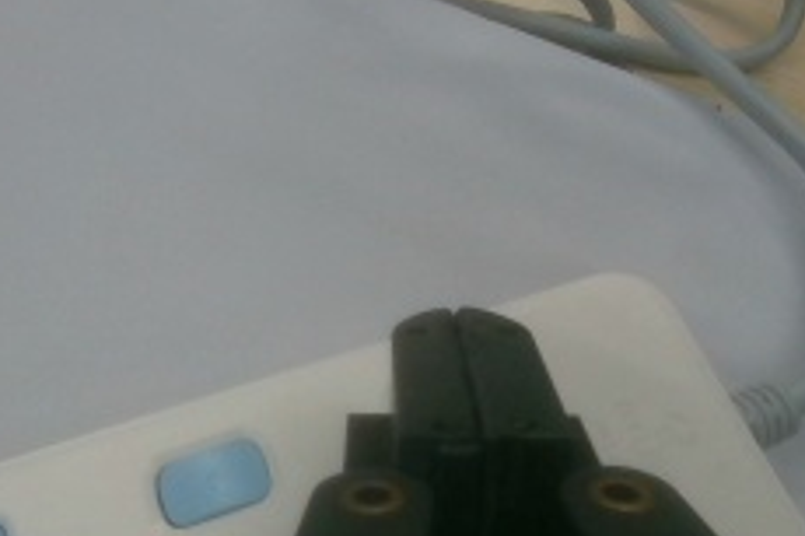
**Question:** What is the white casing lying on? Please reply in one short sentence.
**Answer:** It is lying on a smooth grey surface that looks like cloth.

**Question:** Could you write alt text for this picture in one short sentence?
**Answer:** A black gripper hovers over a white power strip with blue switches, with a grey cord nearby.

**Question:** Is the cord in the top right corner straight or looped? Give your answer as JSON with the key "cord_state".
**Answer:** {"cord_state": "looped"}

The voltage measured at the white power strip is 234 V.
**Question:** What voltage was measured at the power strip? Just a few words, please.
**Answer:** 234 V

